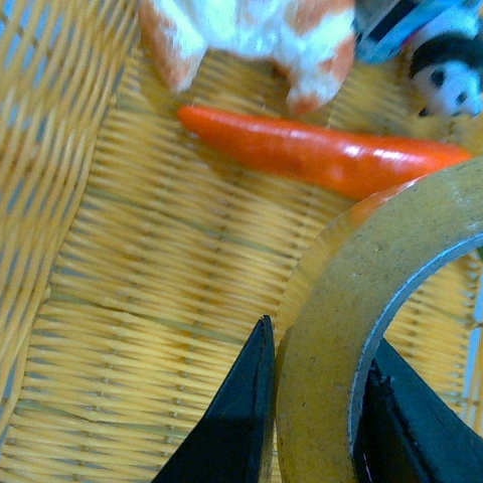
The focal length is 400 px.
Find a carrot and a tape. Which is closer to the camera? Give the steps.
Carrot: pixel (314, 155), depth ≈ 17.7 cm
Tape: pixel (354, 292), depth ≈ 7.5 cm
Compare the depths: 7.5 < 17.7
Closer to the camera: tape
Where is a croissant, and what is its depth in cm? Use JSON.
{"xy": [245, 34], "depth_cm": 17.2}
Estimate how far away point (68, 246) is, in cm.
16.4
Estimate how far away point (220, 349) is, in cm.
18.1
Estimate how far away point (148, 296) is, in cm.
17.3
